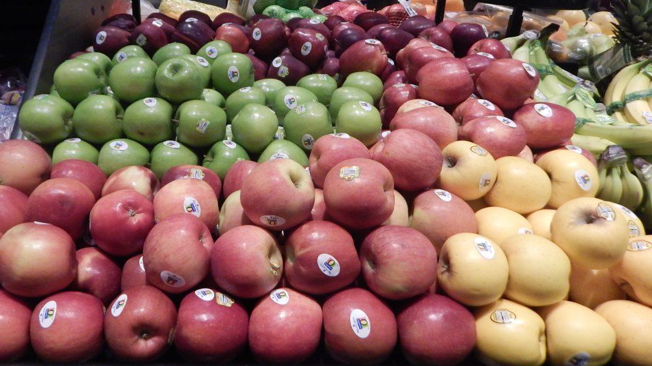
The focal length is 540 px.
distance from the red apple at <36, 259> to the surface at <260, 182> is roughly 9.3 inches
distance from the green apple at <46, 118> to the yellow apple at <590, 232> is roughly 26.6 inches
distance from the surface at <131, 337> to the surface at <291, 35> is roughly 24.8 inches
Comparing the yellow apple at <590, 232> with the green apple at <46, 118>, the object at greater depth is the green apple.
The surface at <131, 337> has a depth from the camera of 20.7 inches.
The red apple at <36, 259> appears at a camera distance of 21.1 inches.
Of the surface at <291, 35> and the surface at <260, 182>, the shallower in depth is the surface at <260, 182>.
The z-distance from the camera to the surface at <288, 328> is 20.9 inches.
